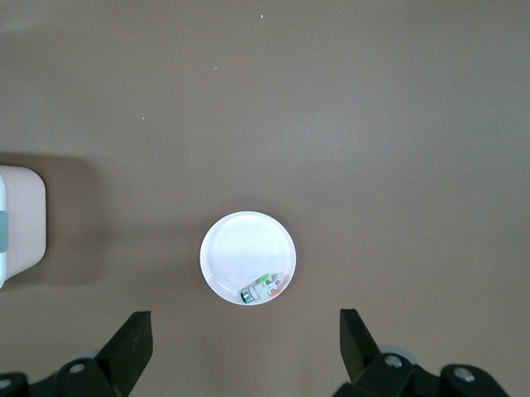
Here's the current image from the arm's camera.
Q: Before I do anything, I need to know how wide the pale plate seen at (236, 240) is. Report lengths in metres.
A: 0.185 metres
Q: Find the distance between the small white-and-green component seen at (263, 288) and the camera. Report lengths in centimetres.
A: 60.0 centimetres
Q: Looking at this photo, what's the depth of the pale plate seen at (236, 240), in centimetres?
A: 62.4 centimetres
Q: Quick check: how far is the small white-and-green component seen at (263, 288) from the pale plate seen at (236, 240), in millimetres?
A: 105 millimetres
